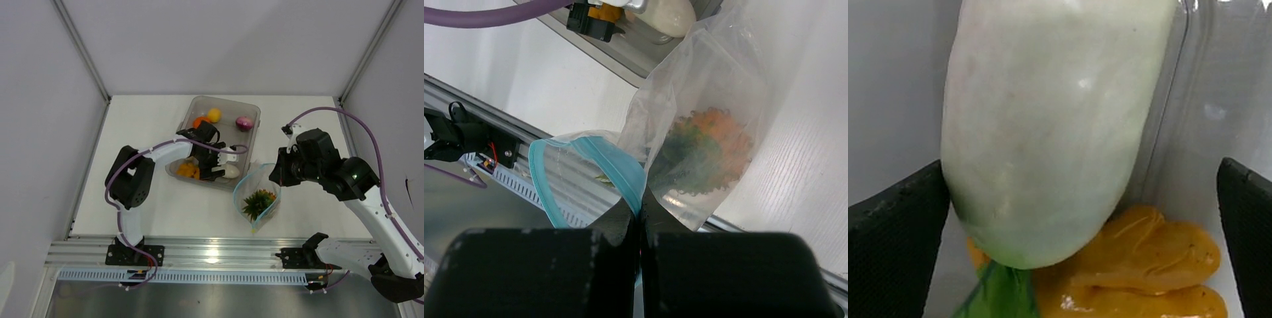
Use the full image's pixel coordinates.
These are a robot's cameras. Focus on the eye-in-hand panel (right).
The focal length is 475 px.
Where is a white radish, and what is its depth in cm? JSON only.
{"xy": [1065, 37], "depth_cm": 11.0}
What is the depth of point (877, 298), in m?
0.10
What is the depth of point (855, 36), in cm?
17.2
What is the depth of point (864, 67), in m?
0.18
